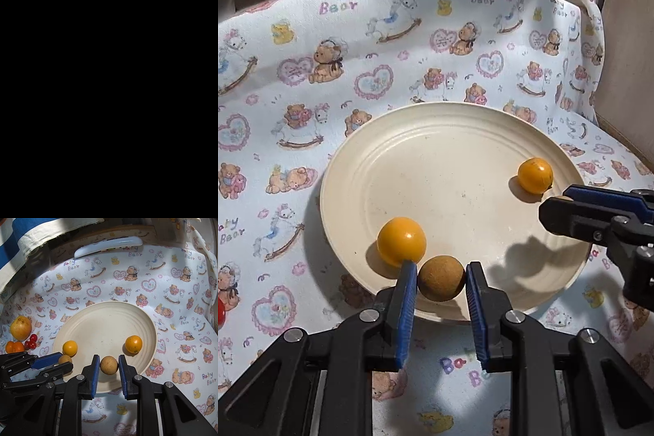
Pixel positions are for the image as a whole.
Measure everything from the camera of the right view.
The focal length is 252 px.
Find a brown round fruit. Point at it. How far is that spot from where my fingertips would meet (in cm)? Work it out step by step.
Where the fingertips would meet: at (437, 268), depth ≈ 13.1 cm
Brown round fruit: at (441, 278), depth ≈ 11.3 cm
Forward = object depth - fingertip depth = 11.3 - 13.1 = -1.8 cm
Right of the fingertips ≈ 0.2 cm
Down from the fingertips ≈ 0.0 cm
Straight-line distance = √(forward² + right² + down²) = √((-1.8)² + 0.2² + 0.0²) = 1.8 cm
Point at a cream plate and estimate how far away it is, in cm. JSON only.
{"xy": [460, 143], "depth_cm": 22.0}
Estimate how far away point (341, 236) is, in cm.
14.1
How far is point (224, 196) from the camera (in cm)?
16.5
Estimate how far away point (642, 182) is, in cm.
24.2
